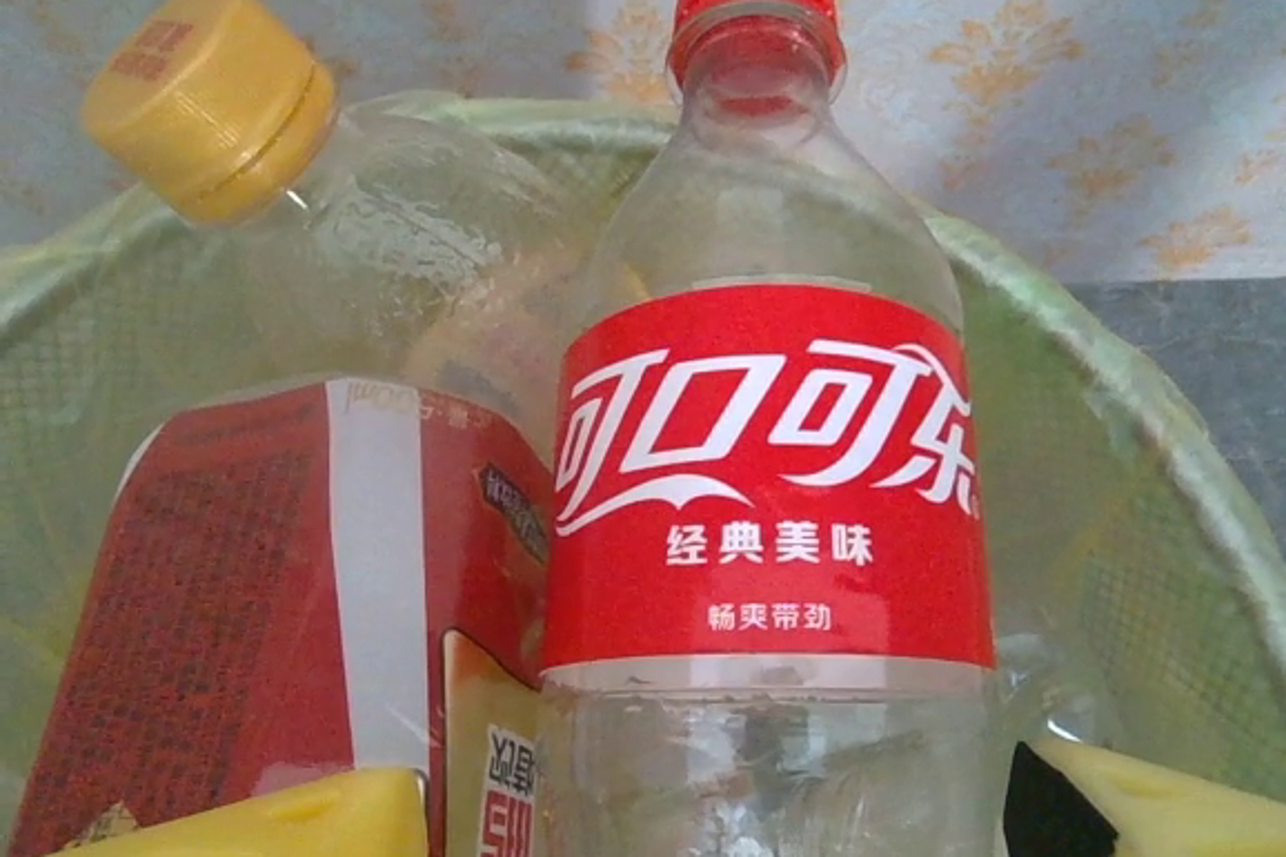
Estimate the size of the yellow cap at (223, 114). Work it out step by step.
Physical span ≈ 3.0 cm
Edges: (137, 33), (292, 180)
Apparent span = √((292 − 137)² + (180 − 33)²) = 214 px
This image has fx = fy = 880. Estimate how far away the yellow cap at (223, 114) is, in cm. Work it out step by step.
Distance = focal length × physical span ÷ apparent span = 880 × 3.0 ÷ 214 = 12.3 cm
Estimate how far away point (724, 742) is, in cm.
9.2
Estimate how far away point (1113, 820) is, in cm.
7.1
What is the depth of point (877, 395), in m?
0.106
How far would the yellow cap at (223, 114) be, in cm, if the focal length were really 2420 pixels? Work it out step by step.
Distance = focal length × physical span ÷ apparent span = 2420 × 3.0 ÷ 214 = 33.9 cm
